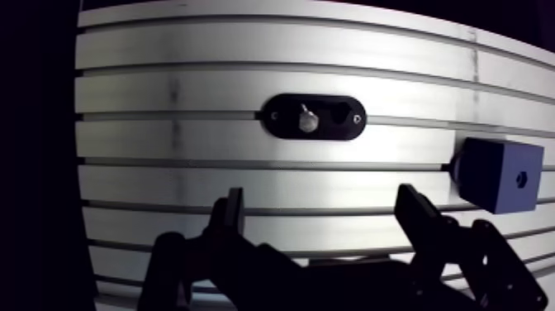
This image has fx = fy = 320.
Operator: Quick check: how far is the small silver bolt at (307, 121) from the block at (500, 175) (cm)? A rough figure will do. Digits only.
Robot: 21
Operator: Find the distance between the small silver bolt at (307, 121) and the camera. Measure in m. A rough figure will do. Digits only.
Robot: 0.26
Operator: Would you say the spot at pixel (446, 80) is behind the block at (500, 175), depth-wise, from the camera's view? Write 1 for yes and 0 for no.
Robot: 1
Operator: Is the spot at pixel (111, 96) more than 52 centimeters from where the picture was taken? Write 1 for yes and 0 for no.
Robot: 0
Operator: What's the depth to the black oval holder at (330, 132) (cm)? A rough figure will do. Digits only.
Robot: 31
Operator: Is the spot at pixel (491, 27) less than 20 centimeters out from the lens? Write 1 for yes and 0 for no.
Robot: 0
